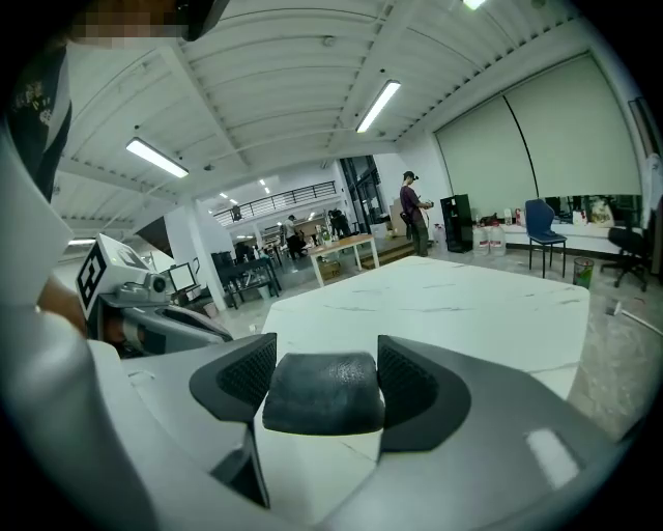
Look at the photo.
- true distance the spot at pixel [439, 302] to the spot at pixel [190, 295]: 4.7 m.
- distance camera to the spot at pixel [190, 295]: 3.1 m.
- depth at the spot at pixel [439, 302]: 0.3 m.
- the spot at pixel [201, 178] distance from the spot at pixel [406, 145]: 5.0 m.
